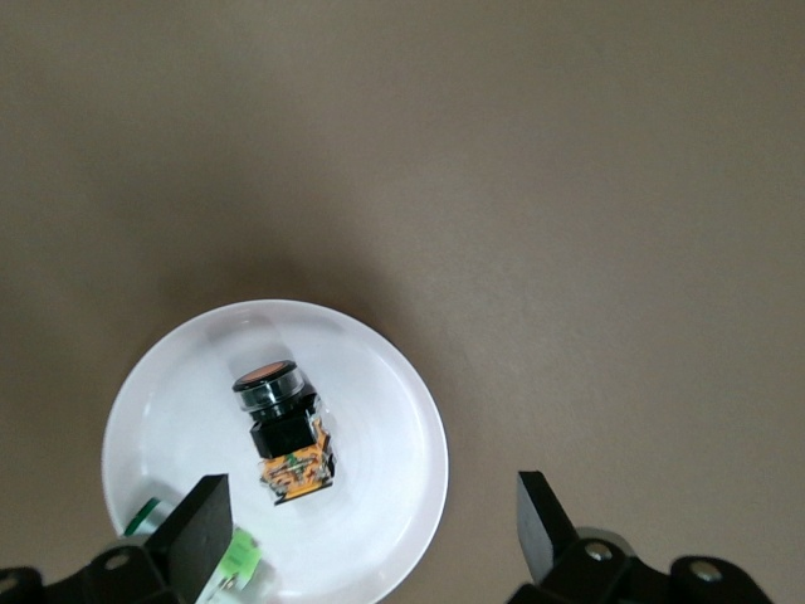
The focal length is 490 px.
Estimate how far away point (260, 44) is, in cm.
25.8
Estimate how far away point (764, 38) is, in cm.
26.6
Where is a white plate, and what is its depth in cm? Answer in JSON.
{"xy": [345, 544], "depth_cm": 27.7}
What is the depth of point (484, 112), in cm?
26.5
